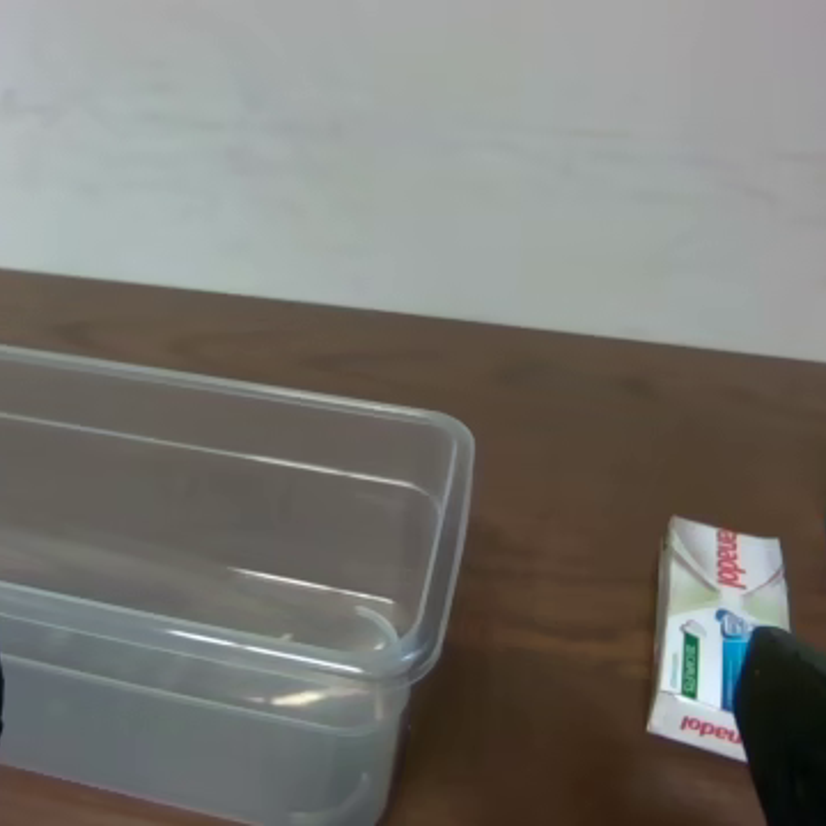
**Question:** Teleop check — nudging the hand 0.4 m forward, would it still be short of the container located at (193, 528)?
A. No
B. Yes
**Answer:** A. No

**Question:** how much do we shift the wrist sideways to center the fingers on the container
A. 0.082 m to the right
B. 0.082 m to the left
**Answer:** B. 0.082 m to the left

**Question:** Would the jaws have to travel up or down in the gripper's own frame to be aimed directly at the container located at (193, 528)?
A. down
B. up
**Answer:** A. down

